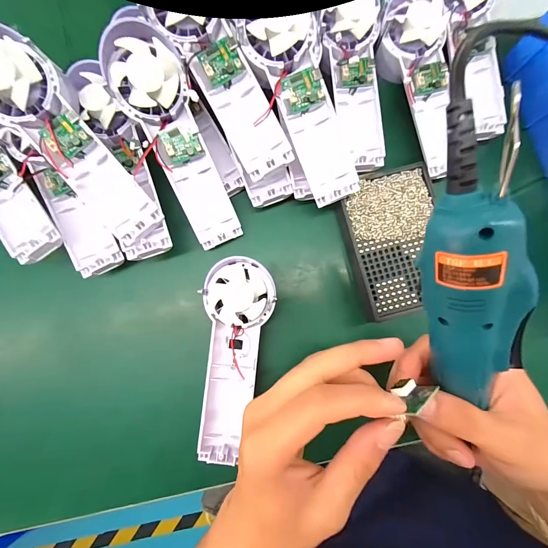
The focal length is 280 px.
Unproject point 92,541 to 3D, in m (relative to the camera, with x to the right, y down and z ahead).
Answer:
(-0.618, 0.911, 0.960)

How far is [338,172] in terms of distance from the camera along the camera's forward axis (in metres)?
0.258

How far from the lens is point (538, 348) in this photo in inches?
25.14

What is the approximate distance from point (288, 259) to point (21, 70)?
0.839ft

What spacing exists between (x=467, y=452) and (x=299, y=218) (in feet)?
0.750

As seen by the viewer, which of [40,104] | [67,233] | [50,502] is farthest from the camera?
[50,502]

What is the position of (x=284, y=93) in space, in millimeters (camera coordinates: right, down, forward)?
(9, -149, 232)

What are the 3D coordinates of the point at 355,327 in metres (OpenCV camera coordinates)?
(0.082, 0.054, 0.283)

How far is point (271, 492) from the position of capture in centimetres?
14.5

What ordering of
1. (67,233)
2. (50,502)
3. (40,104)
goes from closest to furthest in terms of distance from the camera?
(40,104), (67,233), (50,502)

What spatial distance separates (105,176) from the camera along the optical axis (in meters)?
0.255

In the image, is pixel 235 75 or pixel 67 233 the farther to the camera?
pixel 67 233

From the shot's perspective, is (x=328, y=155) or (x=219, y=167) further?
(x=219, y=167)

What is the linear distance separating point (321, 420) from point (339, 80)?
0.293m

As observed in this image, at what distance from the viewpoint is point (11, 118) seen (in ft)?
0.729

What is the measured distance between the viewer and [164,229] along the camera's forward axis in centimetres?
25.4

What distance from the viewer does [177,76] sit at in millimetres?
227

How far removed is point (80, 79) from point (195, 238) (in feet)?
0.554

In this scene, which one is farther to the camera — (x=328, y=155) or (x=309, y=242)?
(x=309, y=242)

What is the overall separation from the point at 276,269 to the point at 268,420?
0.157 metres

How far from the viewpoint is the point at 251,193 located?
26.5 cm

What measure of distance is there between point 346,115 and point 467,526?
0.386 m

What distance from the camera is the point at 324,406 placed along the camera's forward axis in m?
0.139
